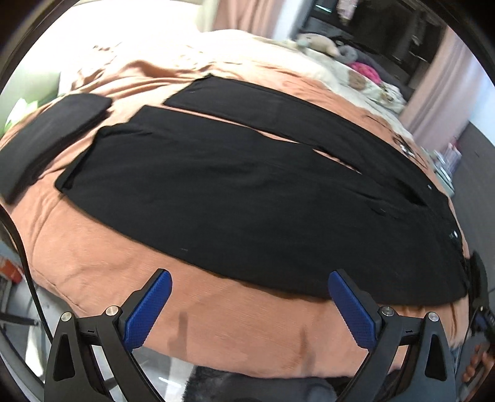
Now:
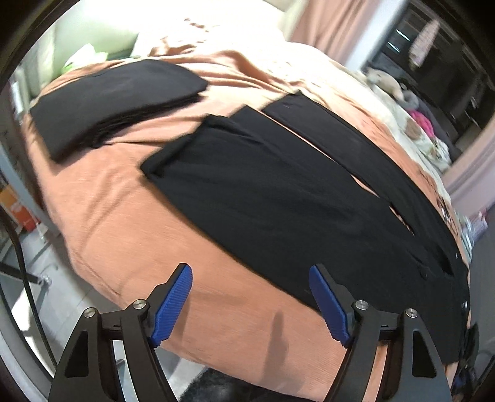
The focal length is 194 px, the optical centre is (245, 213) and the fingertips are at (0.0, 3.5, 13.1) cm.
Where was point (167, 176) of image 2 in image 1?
[74, 186]
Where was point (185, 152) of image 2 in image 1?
[85, 164]
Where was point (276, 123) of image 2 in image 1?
[177, 111]
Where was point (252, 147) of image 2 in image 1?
[144, 139]
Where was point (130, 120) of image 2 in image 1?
[52, 154]
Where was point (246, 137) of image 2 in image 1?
[138, 133]
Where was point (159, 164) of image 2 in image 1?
[66, 179]
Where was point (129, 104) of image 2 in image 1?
[49, 142]
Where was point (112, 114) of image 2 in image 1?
[37, 155]
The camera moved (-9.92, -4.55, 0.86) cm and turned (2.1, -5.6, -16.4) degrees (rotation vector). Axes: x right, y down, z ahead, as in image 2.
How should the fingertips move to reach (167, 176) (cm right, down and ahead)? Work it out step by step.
In image 1: (74, 186)
Lens distortion: too large to triangulate
Depth by eye: about 17.9 cm
Right of the camera: about -7.8 cm
Down from the camera: about -3.7 cm
Offset = (right, down, depth) - fingertips = (-7.8, -3.7, 17.9) - (0.0, 3.5, 13.1) = (-7.8, -7.2, 4.8) cm
Between the fingers? no
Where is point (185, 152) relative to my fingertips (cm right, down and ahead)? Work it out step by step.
In image 1: (85, 164)
Lens distortion: too large to triangulate
Depth by eye: about 20.1 cm
Right of the camera: about -6.8 cm
Down from the camera: about -6.7 cm
Offset = (right, down, depth) - fingertips = (-6.8, -6.7, 20.1) - (0.0, 3.5, 13.1) = (-6.8, -10.2, 7.0) cm
Between the fingers? no
